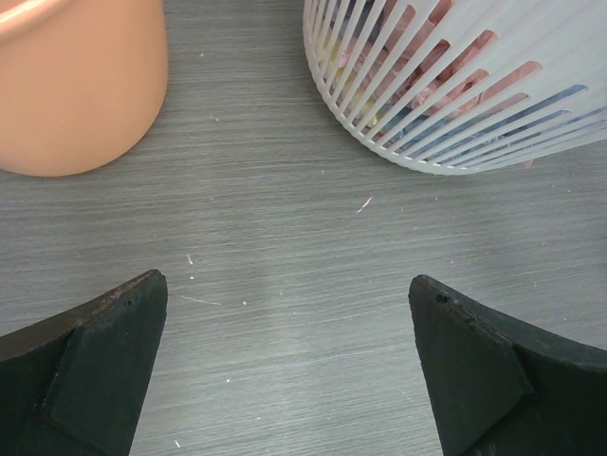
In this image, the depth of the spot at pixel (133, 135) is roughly 0.364 meters.
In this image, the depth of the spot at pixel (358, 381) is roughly 0.404 meters.
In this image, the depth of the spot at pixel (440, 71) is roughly 0.253 meters.
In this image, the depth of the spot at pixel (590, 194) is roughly 0.492 meters.
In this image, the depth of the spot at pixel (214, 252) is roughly 0.397 meters.
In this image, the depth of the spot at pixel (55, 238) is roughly 0.370 meters.
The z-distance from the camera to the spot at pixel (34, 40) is 0.181 meters.
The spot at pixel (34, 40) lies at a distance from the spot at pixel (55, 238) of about 0.237 meters.
